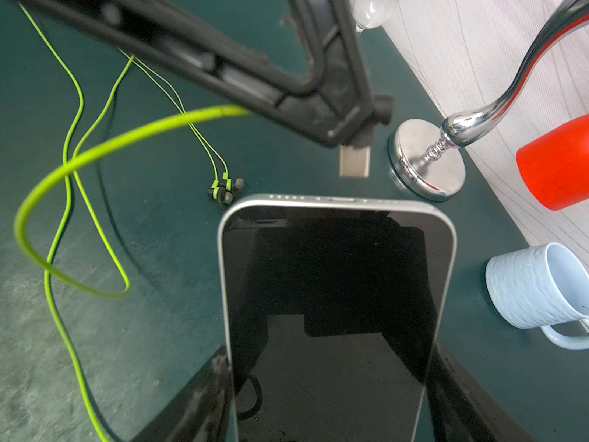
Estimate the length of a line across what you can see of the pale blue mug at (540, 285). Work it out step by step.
Real size: about 13.5 cm
Edge pixels: (532, 246), (553, 342)
Size in pixels = sqrt((553 - 532)^2 + (342 - 246)^2) = 98 px
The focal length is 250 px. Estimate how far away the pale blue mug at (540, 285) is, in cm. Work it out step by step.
Depth = focal length * real size / size in pixels = 250 * 13.5 / 98 = 34.4 cm
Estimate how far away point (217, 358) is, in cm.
8.7
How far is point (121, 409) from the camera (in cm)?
18.7
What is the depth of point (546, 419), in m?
0.336
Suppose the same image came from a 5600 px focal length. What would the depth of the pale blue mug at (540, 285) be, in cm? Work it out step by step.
Depth = focal length * real size / size in pixels = 5600 * 13.5 / 98 = 771.4 cm
